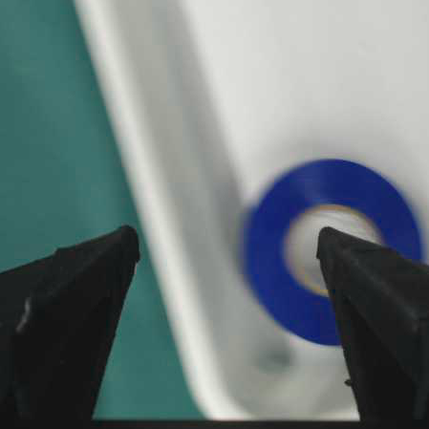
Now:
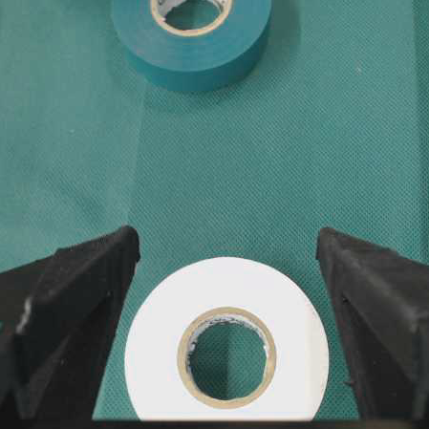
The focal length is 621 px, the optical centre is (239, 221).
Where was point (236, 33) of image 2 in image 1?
out of view
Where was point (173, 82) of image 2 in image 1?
out of view
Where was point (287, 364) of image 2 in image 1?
hidden
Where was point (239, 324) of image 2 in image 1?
out of view
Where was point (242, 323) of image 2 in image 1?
out of view
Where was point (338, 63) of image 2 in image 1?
[16, 65]
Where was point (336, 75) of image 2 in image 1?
[16, 78]
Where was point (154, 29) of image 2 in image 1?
out of view
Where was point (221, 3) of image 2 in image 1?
out of view
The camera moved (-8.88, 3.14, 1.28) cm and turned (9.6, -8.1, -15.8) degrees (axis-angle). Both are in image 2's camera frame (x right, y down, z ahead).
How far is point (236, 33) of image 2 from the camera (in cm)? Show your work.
In image 1: out of view, so can't triangulate
Depth: about 27.1 cm
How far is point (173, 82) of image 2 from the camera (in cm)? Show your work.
In image 1: out of view, so can't triangulate
Depth: about 27.6 cm
